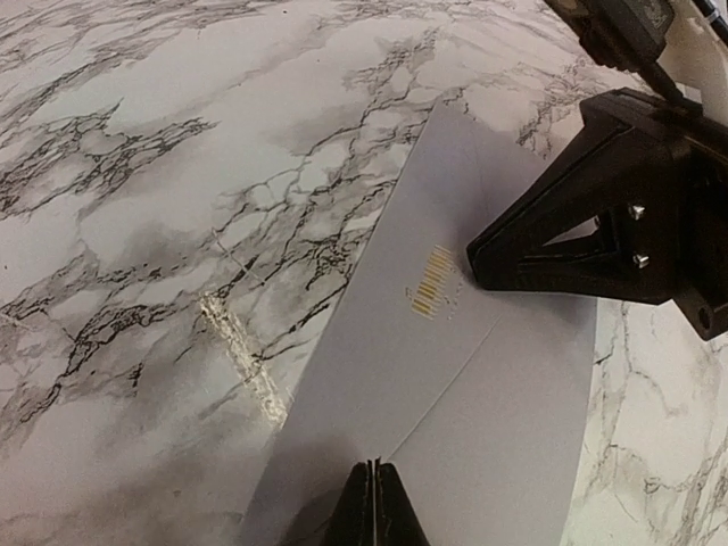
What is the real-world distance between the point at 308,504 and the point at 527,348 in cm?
9.9

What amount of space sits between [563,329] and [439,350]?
0.06m

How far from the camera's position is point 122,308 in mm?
112

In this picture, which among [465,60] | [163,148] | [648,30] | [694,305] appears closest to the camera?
[648,30]

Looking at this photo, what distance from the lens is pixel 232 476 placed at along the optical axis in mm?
99

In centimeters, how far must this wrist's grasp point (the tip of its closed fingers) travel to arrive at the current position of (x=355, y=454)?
1.9

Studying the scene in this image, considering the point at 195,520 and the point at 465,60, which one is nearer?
the point at 195,520

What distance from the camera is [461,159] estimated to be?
182mm

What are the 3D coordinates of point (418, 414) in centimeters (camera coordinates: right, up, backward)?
(1.6, -4.4, -12.2)

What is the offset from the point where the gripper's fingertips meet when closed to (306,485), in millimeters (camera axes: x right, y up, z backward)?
(-20, -8, -10)

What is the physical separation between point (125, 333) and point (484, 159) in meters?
0.18

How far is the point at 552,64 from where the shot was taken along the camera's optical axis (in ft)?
0.92

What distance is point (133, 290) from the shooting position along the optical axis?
0.12 metres

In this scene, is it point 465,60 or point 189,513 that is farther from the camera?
point 465,60

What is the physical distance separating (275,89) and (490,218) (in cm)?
12.4

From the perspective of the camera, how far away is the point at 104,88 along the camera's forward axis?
0.15m

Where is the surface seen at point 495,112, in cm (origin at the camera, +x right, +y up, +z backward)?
(7.6, 10.3, -21.2)

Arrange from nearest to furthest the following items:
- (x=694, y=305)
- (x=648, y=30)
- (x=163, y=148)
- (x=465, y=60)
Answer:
1. (x=648, y=30)
2. (x=694, y=305)
3. (x=163, y=148)
4. (x=465, y=60)

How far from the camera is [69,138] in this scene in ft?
0.44

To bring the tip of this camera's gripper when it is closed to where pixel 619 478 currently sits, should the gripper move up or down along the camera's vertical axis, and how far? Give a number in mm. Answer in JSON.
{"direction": "down", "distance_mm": 31}

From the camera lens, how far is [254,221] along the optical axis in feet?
0.45

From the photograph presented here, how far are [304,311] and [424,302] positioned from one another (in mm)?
44

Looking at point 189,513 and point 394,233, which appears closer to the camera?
point 189,513

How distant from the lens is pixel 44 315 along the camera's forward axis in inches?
4.00

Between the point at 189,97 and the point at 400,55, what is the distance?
0.13 metres

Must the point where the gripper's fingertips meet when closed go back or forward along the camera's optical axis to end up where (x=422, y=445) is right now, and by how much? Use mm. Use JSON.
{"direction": "forward", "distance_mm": 24}

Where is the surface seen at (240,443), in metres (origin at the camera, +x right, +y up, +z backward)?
(-0.039, -0.049, -0.104)
